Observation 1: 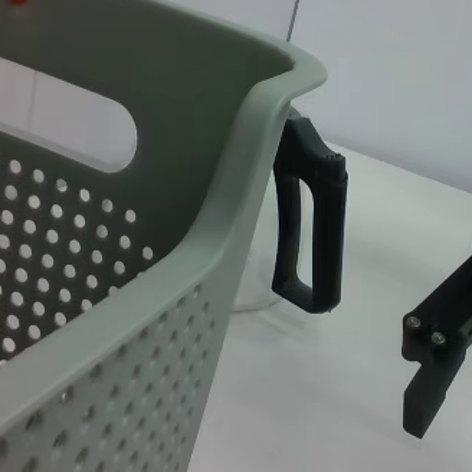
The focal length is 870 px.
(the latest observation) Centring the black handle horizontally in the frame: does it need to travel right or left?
left
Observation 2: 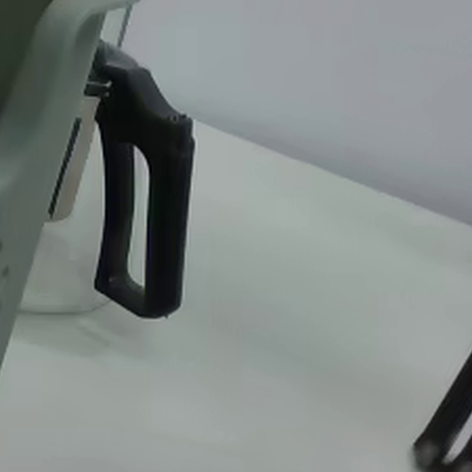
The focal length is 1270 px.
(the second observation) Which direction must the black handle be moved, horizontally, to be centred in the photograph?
right
